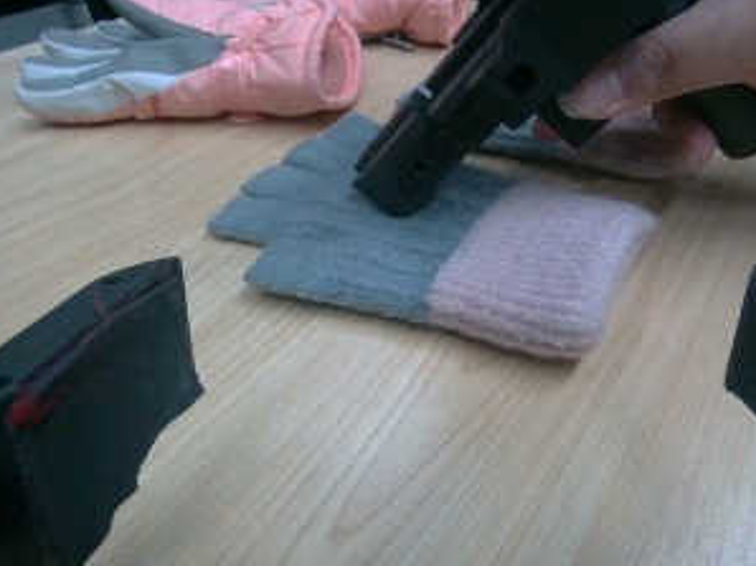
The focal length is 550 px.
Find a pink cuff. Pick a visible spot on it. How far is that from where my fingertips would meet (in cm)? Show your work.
Where the fingertips would meet: at (455, 298), depth ≈ 11.4 cm
Pink cuff: at (541, 270), depth ≈ 17.0 cm
Forward = object depth − fingertip depth = 17.0 − 11.4 = 5.6 cm
Right of the fingertips ≈ 3.2 cm
Down from the fingertips ≈ -0.5 cm
Straight-line distance = √(forward² + right² + down²) = √(5.6² + 3.2² + (-0.5)²) = 6.5 cm
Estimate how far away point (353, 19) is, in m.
0.38
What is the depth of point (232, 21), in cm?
32.6
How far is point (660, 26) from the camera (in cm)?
16.9
